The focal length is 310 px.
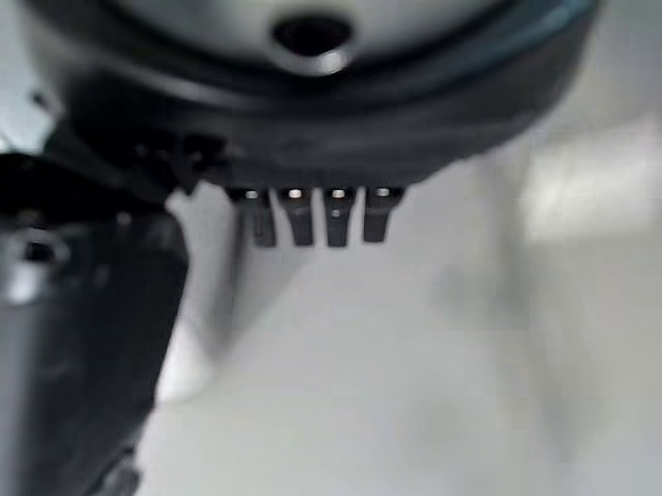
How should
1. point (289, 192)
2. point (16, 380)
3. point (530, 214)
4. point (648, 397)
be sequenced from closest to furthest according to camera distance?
point (16, 380) → point (289, 192) → point (648, 397) → point (530, 214)

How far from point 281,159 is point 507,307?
0.45 metres

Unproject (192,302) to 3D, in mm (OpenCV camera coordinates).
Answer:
(-175, 56, 397)

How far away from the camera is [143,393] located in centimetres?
6.7

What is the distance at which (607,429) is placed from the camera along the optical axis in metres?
0.34

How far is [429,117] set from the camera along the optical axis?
0.06m

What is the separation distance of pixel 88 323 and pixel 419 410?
444 mm

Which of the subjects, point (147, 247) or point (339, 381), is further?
point (339, 381)

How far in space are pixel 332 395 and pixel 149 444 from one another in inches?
14.26

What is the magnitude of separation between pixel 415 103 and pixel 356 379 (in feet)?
1.52

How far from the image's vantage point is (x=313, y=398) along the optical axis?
480 millimetres

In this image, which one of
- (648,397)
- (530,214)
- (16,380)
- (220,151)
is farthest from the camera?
(530,214)

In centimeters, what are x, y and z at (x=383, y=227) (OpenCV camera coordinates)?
(2.3, -1.3, 13.5)

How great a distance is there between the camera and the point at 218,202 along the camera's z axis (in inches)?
17.27

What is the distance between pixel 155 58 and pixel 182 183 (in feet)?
0.08

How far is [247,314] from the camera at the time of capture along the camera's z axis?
599mm

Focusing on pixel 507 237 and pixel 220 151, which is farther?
pixel 507 237

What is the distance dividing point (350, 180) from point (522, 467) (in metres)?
0.43

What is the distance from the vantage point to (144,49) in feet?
0.15

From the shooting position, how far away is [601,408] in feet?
1.14

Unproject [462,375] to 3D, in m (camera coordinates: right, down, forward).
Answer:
(0.176, 0.156, 0.415)

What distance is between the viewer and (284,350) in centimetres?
53.4

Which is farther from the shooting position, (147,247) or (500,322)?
(500,322)
